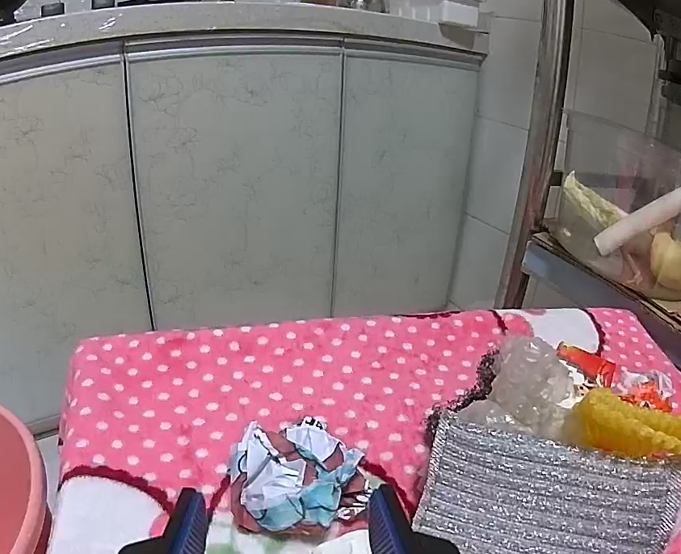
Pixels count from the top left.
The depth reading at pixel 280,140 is 88.0 centimeters.
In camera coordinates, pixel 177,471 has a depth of 25.5 centimeters.
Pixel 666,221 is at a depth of 48.6 centimeters.
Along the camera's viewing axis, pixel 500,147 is 108.6 centimeters out.
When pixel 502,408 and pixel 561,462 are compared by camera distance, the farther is pixel 502,408.
